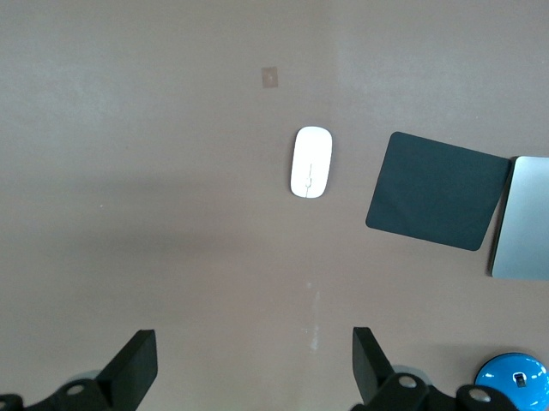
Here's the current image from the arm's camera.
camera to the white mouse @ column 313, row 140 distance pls 51.8 centimeters
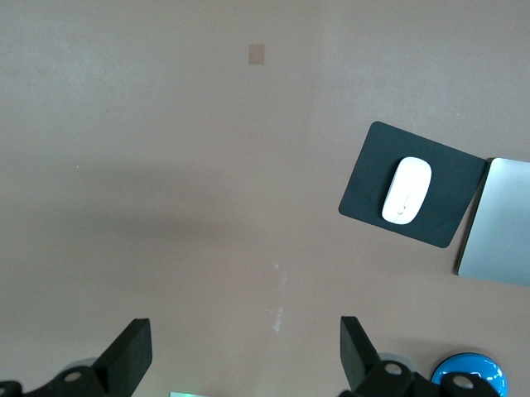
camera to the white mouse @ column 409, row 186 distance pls 51.2 centimeters
